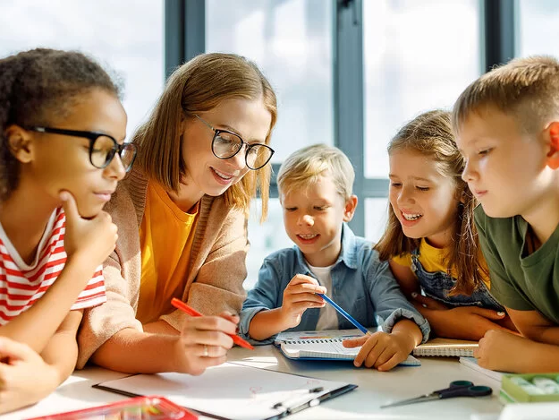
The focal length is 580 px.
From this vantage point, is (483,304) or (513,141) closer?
(513,141)

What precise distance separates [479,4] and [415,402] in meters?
2.33

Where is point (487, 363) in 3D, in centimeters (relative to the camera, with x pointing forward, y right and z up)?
(98, 35, -26)

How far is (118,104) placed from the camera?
903mm

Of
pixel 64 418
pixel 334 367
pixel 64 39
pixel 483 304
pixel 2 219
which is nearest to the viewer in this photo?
pixel 64 418

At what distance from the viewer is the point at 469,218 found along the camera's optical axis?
52.5 inches

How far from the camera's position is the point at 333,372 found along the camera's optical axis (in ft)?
3.30

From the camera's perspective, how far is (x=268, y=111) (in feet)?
4.23

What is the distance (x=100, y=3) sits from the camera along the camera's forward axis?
8.18 ft

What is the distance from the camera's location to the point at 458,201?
1.37m

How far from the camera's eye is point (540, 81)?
0.95 meters

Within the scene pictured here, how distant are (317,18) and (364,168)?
69cm

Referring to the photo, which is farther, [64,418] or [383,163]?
[383,163]

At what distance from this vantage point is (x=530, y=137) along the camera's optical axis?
0.93m

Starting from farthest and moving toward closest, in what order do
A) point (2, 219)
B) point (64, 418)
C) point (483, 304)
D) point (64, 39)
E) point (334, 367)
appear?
point (64, 39), point (483, 304), point (334, 367), point (2, 219), point (64, 418)

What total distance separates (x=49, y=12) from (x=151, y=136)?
5.17 ft

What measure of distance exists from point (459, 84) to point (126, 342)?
2189 millimetres

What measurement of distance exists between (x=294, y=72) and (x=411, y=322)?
1.58m

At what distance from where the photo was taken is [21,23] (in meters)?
2.48

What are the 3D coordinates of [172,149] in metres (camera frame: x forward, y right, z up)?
(1.22, -0.22, 0.13)

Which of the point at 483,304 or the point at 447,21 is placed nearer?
the point at 483,304

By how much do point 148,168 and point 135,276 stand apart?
227 mm

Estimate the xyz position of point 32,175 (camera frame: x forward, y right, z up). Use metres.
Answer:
(0.85, -0.36, 0.05)
